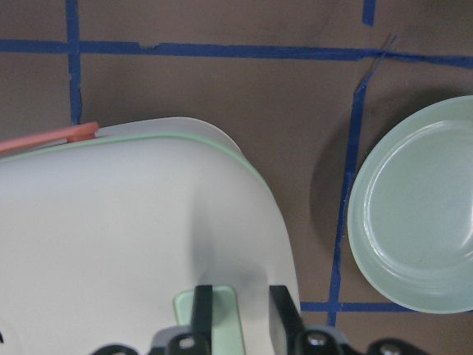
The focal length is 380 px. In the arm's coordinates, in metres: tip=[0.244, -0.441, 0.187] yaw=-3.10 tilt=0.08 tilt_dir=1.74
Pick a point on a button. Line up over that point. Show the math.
Button: pixel (227, 325)
Spot straight below the gripper: (239, 300)
Error right in the image ≈ -0.005 m
Error up in the image ≈ -0.011 m
Image right, in the arm's axes = (cos(yaw), sin(yaw)) = (cos(-3.10), sin(-3.10)) = (-0.999, -0.042)
Image up, in the arm's axes = (-sin(yaw), cos(yaw)) = (0.042, -0.999)
Move = error right × image right + error up × image up = -0.005 × (-0.999, -0.042) + (-0.011) × (0.042, -0.999) = (0.005, 0.011) m
Target = tip + move = (0.244, -0.441) + (0.005, 0.011) = (0.249, -0.430) m
Length of the move = √(0.005² + 0.011²) = 0.012 m
Lined up before the move (within 0.02 m)? 0.012 < 0.02, so yes
